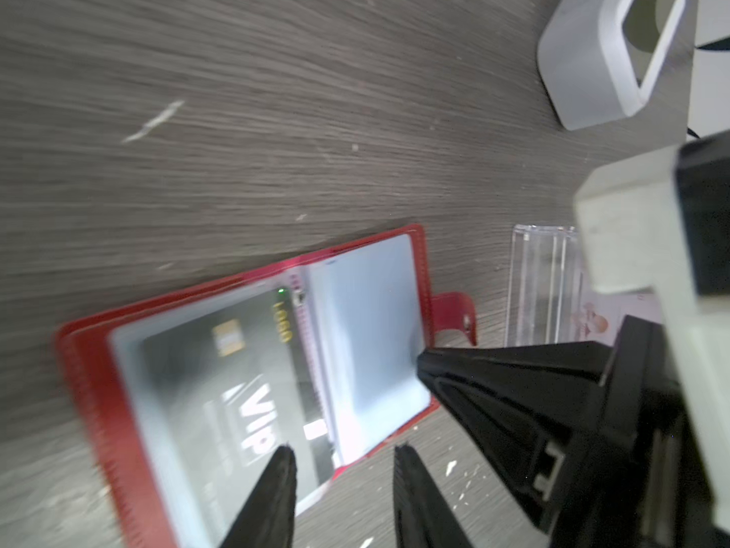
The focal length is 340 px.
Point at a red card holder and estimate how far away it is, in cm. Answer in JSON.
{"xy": [91, 368], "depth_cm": 10.5}
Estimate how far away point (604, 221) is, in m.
0.081
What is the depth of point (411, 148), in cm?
17.7
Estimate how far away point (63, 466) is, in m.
0.104
